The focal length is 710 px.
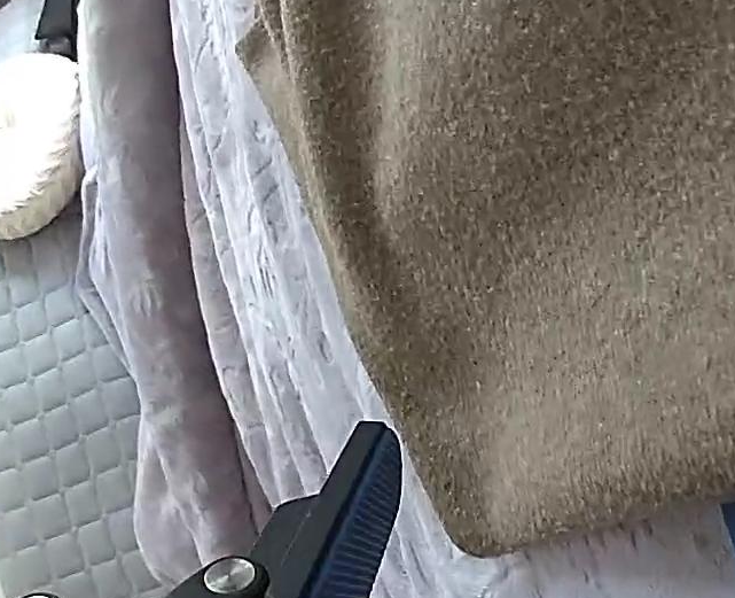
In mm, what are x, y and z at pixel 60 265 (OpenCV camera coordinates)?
(-595, -53, 1262)

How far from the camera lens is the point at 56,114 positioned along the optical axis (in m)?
1.209

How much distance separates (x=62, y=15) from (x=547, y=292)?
1.464 m

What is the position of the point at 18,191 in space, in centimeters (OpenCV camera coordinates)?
(-67.0, -18.4, 120.7)

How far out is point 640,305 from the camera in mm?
103

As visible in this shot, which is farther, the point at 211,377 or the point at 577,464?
the point at 211,377

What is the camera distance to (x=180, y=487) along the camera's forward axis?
0.613m

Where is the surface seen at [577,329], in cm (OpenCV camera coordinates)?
(3.7, 0.6, 12.1)

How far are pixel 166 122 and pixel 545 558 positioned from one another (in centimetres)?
44.4

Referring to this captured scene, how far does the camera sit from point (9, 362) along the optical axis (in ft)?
3.987

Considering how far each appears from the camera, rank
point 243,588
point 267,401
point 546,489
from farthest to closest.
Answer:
point 267,401 > point 546,489 > point 243,588

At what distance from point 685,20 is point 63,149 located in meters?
1.301

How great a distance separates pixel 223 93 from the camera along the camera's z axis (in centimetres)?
40.3

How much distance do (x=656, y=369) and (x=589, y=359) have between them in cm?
1.8

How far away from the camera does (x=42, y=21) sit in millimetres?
1321

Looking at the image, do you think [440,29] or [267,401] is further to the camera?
[267,401]

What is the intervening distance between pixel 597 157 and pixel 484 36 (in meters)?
0.031

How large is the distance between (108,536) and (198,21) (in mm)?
957

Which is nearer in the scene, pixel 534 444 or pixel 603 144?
pixel 603 144

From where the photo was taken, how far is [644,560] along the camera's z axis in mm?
141

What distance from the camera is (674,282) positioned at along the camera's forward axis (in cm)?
9.5

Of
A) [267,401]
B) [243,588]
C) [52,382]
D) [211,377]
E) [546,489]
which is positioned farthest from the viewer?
[52,382]

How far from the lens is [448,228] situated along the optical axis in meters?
0.153
